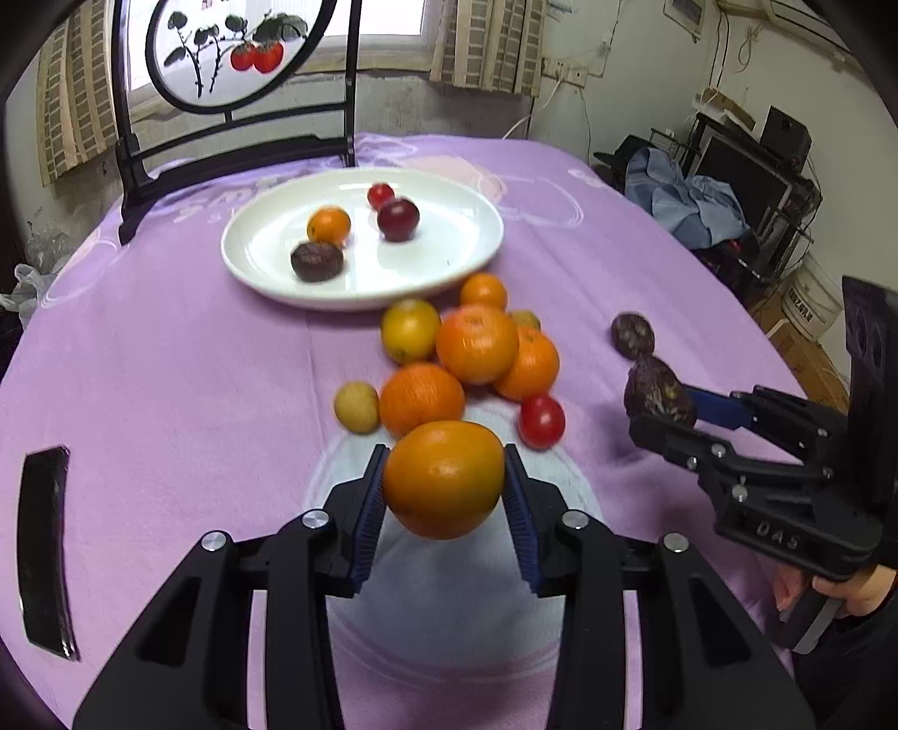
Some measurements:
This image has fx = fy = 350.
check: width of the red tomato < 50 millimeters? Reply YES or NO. YES
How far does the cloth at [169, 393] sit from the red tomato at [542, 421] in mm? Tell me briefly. About 241 millimeters.
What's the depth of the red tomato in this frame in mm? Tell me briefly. About 180 millimeters.
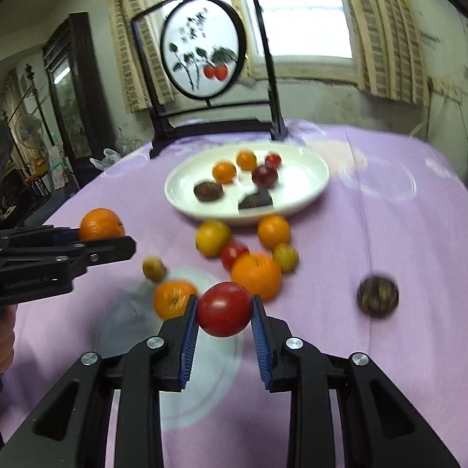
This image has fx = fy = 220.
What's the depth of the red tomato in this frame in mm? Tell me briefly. About 106 millimeters.
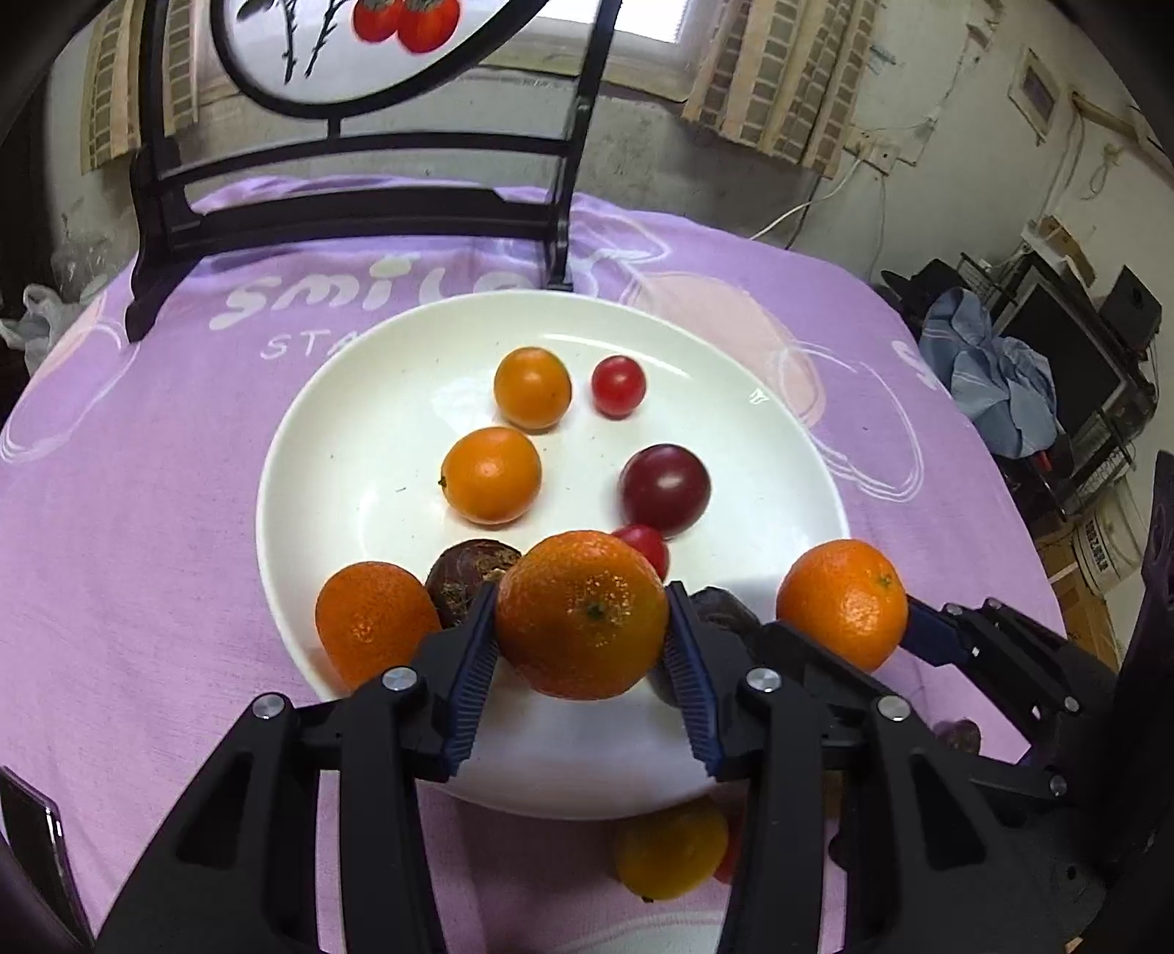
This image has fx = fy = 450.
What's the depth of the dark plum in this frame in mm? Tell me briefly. About 173 millimeters.
